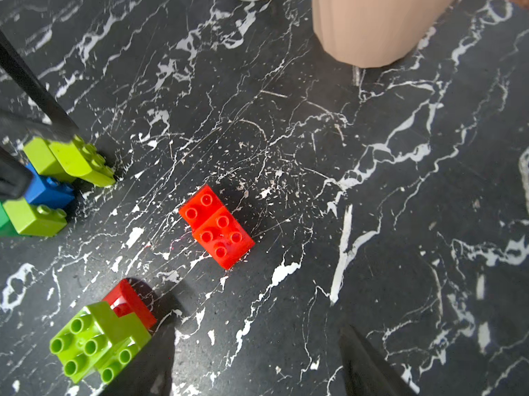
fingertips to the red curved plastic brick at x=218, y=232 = 3.8 inches
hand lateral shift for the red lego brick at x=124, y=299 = 4.4 inches left
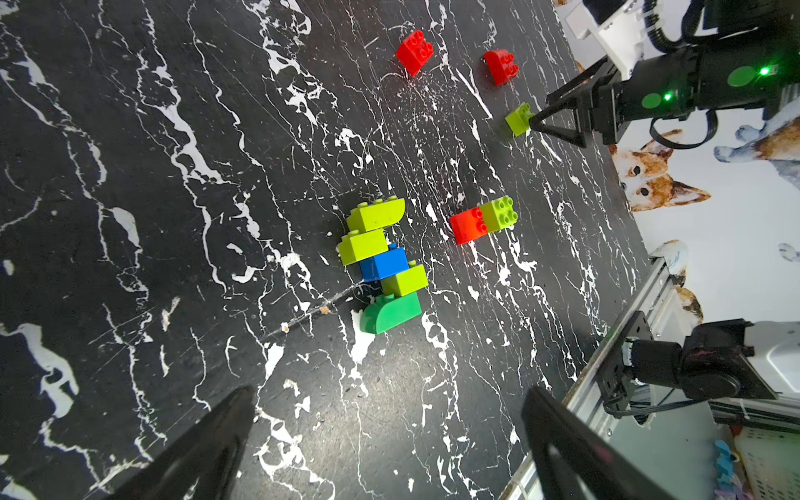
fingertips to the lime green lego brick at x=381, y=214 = 6.3 inches
